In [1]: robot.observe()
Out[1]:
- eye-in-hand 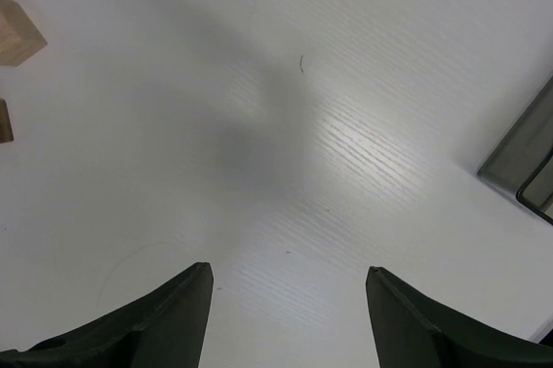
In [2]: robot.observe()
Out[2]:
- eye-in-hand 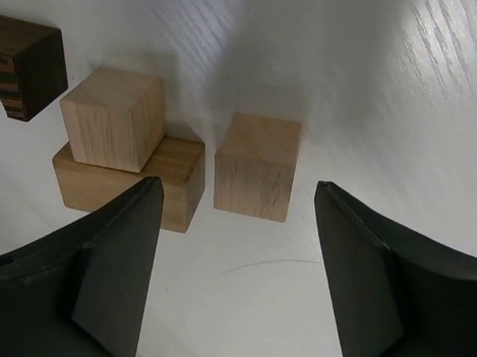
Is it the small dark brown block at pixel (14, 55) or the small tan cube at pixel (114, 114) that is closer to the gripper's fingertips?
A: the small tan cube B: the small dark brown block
A
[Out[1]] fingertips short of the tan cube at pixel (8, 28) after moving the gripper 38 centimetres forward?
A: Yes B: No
B
